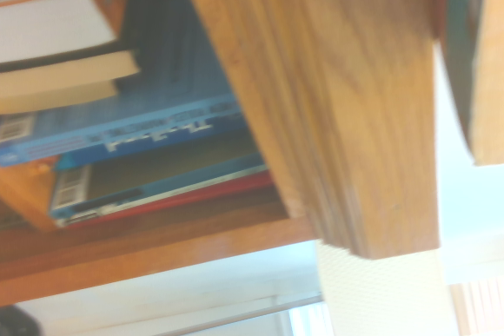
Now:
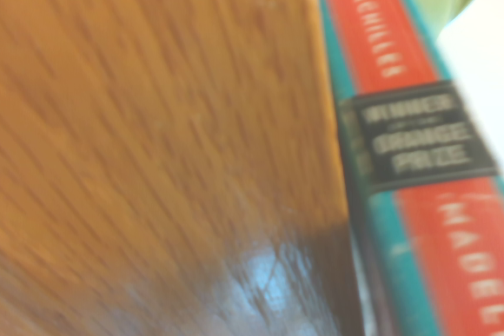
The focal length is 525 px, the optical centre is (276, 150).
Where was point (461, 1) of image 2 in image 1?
out of view
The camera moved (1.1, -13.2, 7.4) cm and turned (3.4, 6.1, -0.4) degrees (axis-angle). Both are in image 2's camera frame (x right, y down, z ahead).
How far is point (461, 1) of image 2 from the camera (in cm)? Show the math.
In image 1: out of view, so can't triangulate
Estimated depth ~ 48.1 cm
